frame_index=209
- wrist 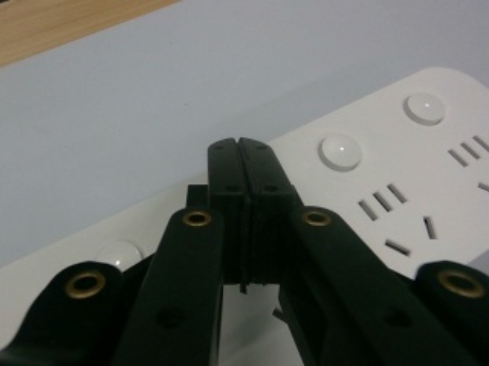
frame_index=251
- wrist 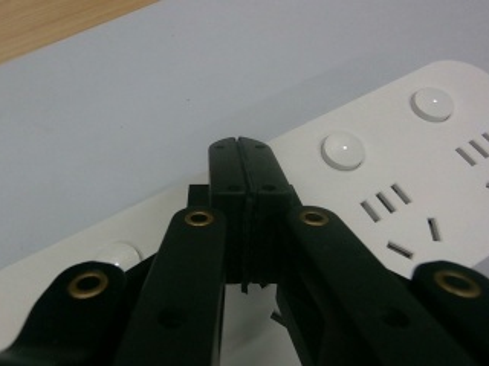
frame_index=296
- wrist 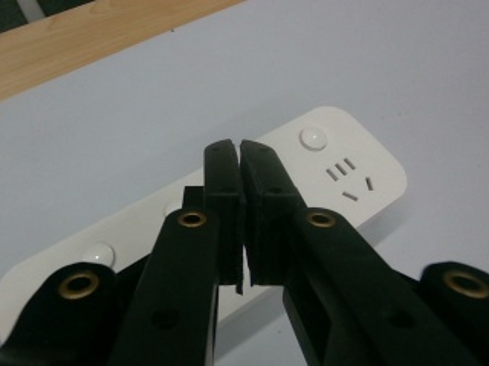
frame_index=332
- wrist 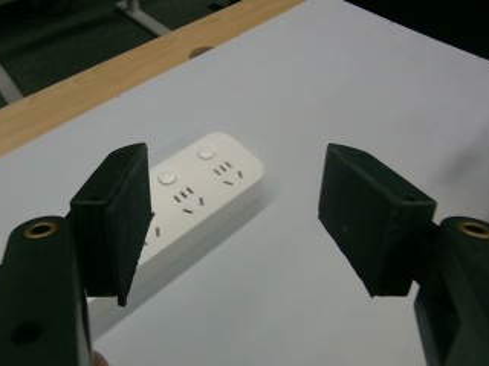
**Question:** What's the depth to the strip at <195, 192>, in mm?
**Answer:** 266 mm.

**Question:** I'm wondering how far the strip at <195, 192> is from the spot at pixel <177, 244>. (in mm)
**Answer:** 44 mm.

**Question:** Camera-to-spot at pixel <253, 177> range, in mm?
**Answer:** 280 mm.

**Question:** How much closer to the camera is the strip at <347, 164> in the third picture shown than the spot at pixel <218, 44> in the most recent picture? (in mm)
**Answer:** 296 mm.

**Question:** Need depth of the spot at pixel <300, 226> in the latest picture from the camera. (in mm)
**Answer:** 292 mm.

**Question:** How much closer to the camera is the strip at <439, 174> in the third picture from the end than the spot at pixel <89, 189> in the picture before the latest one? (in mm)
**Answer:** 72 mm.

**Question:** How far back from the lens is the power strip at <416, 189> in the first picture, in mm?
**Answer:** 119 mm.

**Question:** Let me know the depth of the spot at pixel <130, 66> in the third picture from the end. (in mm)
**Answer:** 177 mm.

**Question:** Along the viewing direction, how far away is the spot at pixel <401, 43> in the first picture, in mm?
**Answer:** 205 mm.

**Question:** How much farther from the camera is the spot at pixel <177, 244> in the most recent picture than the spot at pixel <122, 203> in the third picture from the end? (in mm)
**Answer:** 107 mm.

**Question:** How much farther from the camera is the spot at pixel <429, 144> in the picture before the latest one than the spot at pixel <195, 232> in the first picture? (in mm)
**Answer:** 167 mm.

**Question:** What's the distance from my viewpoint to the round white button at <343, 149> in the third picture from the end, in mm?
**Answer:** 120 mm.

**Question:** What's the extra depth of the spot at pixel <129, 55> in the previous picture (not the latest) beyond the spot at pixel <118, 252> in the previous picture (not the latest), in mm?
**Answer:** 101 mm.

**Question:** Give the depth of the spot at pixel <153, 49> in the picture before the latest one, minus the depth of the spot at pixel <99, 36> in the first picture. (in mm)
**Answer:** 59 mm.

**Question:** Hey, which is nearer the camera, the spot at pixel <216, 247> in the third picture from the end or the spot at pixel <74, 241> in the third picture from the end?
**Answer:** The spot at pixel <216, 247> in the third picture from the end.

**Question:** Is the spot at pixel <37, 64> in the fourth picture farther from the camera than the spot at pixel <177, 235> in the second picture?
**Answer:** Yes.

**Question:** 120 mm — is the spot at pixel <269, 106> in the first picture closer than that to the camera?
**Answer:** No.

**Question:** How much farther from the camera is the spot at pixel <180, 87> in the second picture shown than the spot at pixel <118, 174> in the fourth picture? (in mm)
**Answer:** 87 mm.

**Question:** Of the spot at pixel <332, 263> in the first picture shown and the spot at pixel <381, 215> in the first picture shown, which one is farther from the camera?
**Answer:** The spot at pixel <381, 215> in the first picture shown.

